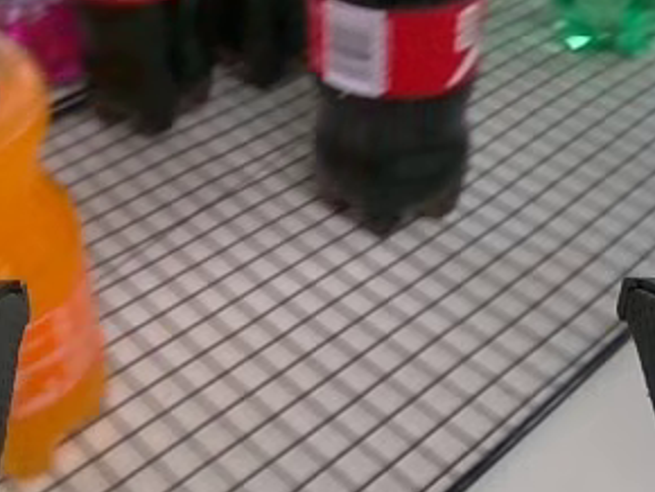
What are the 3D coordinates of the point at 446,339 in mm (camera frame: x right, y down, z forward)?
(39, 31, 301)

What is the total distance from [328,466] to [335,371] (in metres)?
0.04

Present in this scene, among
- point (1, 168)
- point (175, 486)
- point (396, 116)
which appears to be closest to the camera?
point (1, 168)

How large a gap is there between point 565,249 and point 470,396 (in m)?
0.08

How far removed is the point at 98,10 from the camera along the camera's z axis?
33.7 cm

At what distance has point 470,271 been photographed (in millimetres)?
325

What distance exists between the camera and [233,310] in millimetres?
309

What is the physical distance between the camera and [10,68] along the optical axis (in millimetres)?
199

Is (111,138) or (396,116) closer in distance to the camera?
(396,116)

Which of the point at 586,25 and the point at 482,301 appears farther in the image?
the point at 586,25

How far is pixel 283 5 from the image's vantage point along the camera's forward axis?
382 mm

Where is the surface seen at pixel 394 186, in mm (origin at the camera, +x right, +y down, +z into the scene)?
(23, -22, 322)

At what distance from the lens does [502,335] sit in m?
0.30

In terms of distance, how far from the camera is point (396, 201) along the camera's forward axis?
0.33m

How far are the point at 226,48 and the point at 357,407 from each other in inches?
8.02

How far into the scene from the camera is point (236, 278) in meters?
0.32

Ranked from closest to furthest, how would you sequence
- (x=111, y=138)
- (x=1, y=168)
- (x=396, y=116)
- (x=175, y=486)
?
1. (x=1, y=168)
2. (x=175, y=486)
3. (x=396, y=116)
4. (x=111, y=138)

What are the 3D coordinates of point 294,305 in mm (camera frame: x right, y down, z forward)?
(-12, 21, 311)

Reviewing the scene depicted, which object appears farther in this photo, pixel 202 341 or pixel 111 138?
pixel 111 138

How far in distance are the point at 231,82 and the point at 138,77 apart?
0.218 feet

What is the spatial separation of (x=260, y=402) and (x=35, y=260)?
94mm

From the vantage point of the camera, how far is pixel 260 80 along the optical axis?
0.41m

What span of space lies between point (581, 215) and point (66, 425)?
20.8 cm
